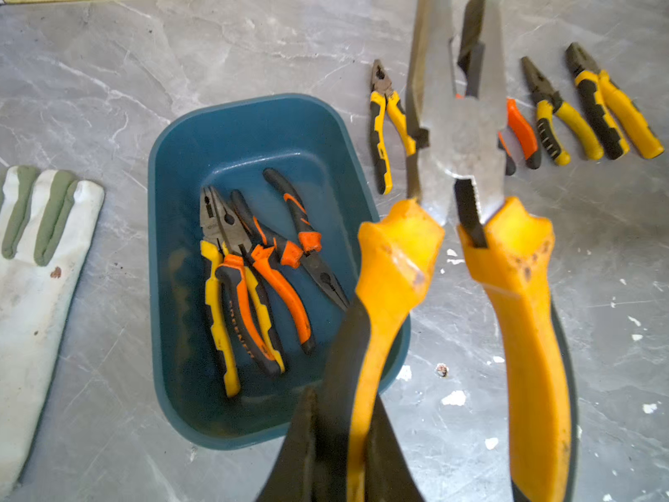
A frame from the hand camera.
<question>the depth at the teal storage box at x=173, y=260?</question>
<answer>217 mm.</answer>
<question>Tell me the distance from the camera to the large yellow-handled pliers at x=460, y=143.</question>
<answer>85 mm.</answer>
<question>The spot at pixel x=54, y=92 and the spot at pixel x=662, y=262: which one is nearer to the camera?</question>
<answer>The spot at pixel x=662, y=262.</answer>
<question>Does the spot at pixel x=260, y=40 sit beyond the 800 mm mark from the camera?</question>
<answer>No.</answer>
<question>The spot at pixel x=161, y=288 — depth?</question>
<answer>190 mm.</answer>
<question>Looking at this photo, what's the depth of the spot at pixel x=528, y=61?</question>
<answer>363 mm.</answer>
